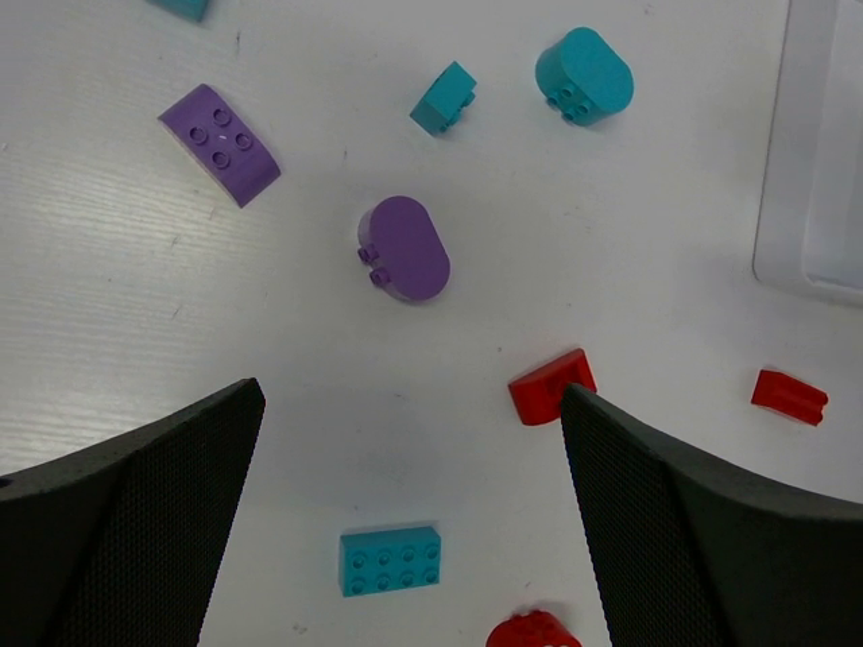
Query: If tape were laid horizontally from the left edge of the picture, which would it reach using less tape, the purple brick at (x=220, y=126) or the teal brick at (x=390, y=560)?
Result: The purple brick
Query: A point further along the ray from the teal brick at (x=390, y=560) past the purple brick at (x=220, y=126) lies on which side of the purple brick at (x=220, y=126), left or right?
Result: Left
